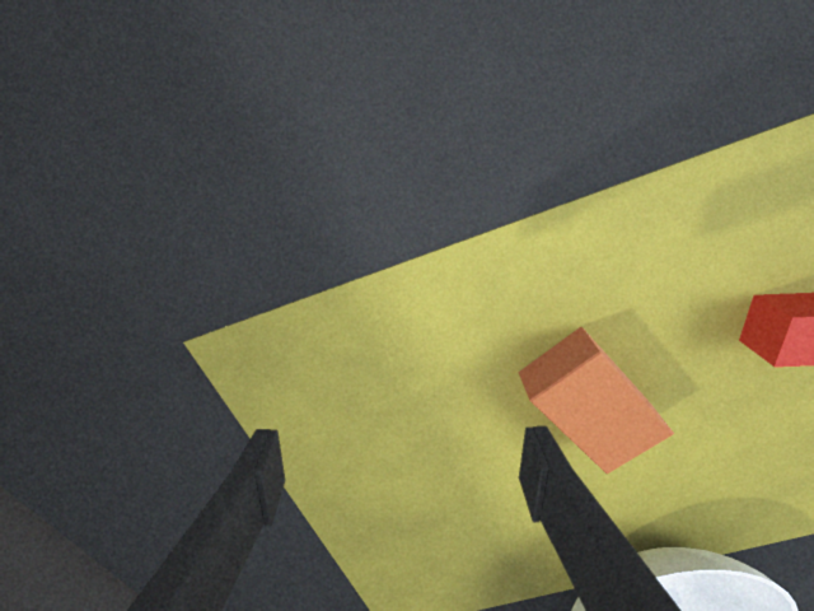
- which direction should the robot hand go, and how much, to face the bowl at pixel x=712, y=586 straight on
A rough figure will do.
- 246 millimetres right and 242 millimetres down, roughly.
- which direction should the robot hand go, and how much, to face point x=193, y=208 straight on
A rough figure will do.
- 106 millimetres left and 57 millimetres up, roughly.
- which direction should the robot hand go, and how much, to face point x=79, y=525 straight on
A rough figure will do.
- 241 millimetres left and 180 millimetres down, roughly.
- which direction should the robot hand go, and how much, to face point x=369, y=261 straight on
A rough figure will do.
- 17 millimetres left and 28 millimetres up, roughly.
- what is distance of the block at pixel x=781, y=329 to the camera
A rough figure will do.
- That's 231 millimetres.
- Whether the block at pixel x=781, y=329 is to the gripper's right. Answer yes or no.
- Yes.
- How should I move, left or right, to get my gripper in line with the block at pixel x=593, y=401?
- Going by the photo, right.
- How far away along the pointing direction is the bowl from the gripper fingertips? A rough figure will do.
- Roughly 111 millimetres ahead of the tips.
